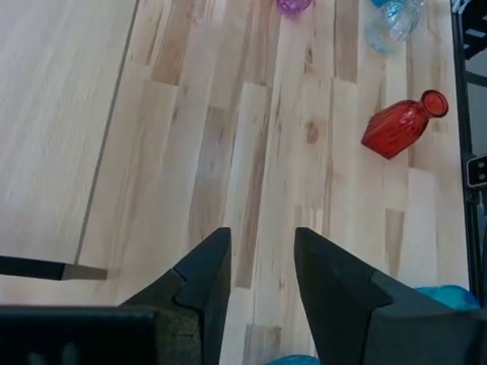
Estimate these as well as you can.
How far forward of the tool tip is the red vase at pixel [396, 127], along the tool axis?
0.343 metres.
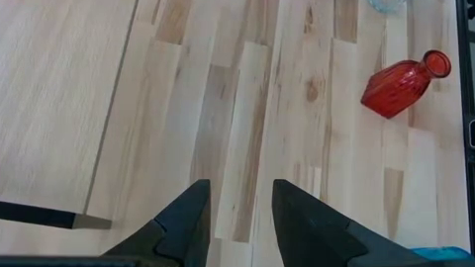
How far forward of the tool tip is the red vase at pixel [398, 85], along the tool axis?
0.327 metres.
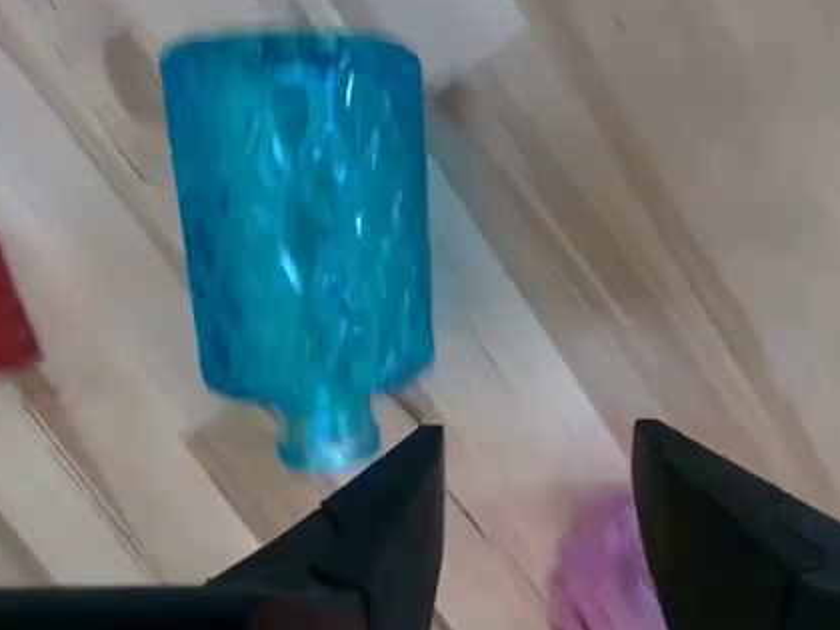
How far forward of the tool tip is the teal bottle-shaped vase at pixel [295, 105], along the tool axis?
0.048 metres.
